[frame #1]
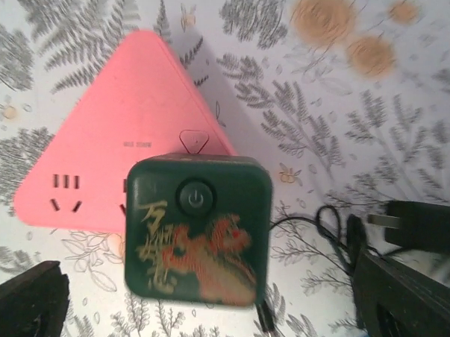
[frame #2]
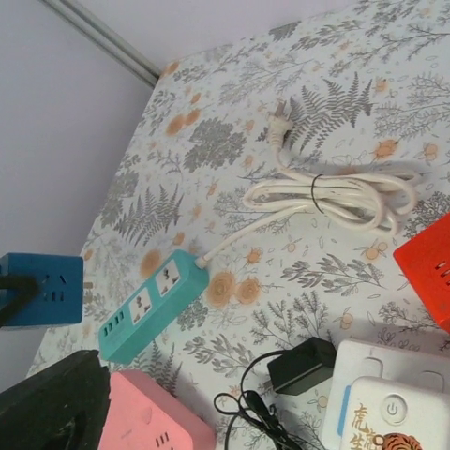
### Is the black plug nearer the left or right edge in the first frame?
right

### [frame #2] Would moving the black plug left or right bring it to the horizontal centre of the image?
left

